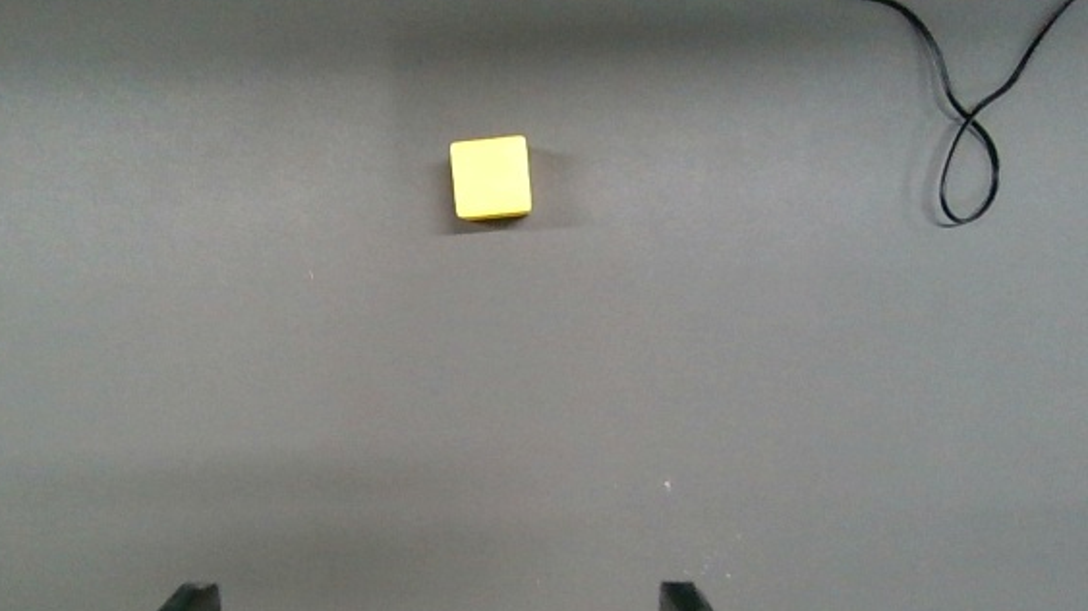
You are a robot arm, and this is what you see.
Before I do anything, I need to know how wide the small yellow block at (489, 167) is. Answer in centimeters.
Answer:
About 4.8 cm.
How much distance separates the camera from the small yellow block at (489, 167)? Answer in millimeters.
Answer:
The depth is 493 mm.
